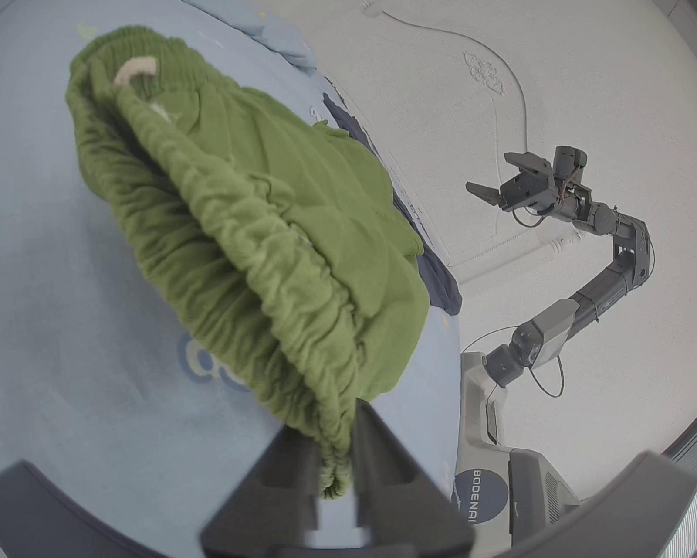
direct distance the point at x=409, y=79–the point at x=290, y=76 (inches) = 23.5
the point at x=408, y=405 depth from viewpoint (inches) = 7.5
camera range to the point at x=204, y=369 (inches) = 3.0
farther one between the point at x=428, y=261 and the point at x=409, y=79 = point at x=409, y=79
